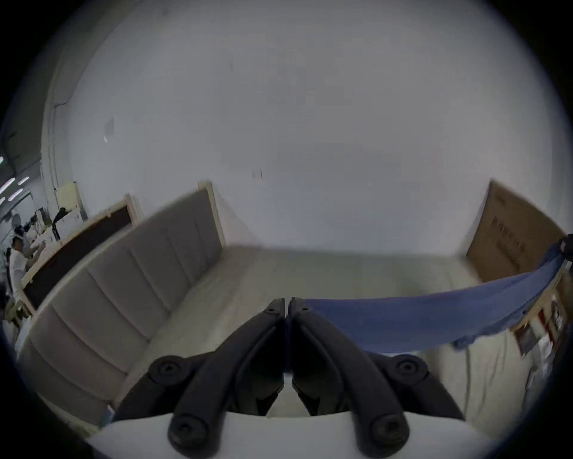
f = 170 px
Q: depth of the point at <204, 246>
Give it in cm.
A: 74.5 centimetres.
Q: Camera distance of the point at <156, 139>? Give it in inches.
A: 27.5 inches.
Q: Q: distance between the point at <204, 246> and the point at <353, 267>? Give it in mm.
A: 688 millimetres.
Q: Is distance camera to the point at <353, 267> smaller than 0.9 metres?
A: Yes.
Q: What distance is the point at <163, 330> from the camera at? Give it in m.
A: 0.433 metres.
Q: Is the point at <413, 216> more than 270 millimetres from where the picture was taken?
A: Yes.
